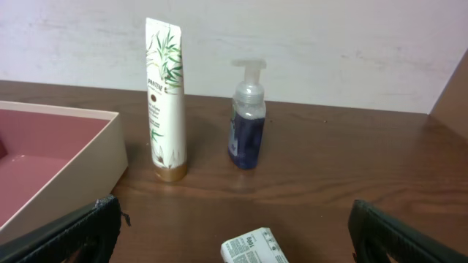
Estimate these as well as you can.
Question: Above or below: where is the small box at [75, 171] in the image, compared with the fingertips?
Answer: above

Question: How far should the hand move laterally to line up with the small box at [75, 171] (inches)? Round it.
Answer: 6 inches left

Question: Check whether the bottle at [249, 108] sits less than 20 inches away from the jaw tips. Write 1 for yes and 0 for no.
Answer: 1

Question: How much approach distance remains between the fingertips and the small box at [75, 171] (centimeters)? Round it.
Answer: 12 centimeters

